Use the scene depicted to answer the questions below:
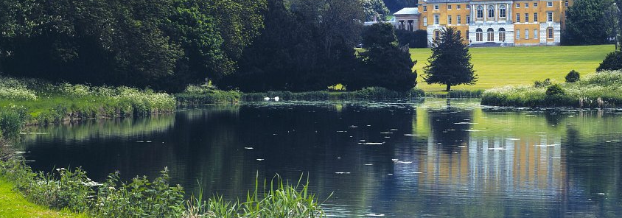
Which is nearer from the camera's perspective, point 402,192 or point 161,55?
point 402,192

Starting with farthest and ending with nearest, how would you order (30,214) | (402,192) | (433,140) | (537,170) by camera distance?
1. (433,140)
2. (537,170)
3. (402,192)
4. (30,214)

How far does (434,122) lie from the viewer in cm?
4573

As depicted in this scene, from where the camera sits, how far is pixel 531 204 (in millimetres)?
19158

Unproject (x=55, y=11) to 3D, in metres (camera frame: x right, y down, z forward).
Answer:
(-12.34, -4.72, 48.33)

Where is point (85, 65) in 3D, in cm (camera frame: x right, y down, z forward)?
(-1204, -235, 5344)

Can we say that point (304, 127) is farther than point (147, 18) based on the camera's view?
No

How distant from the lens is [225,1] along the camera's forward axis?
6597 centimetres

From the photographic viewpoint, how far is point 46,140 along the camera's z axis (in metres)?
33.6

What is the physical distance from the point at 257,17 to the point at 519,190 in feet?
167

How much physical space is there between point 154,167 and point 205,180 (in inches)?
125

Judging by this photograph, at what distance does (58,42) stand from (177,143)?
19801mm

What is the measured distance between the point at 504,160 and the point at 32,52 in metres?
31.2

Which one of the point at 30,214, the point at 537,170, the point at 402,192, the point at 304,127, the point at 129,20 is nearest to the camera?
the point at 30,214

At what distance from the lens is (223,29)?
67.0m

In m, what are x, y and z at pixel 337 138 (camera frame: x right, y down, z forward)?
(0.97, 1.08, 36.67)

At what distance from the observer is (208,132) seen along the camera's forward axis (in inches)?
1569

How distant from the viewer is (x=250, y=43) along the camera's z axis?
73.2m

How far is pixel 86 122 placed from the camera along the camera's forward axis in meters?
44.4

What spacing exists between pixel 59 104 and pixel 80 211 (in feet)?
98.2

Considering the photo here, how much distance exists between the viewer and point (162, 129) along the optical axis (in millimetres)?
41130

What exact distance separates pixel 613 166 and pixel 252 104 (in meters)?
44.6
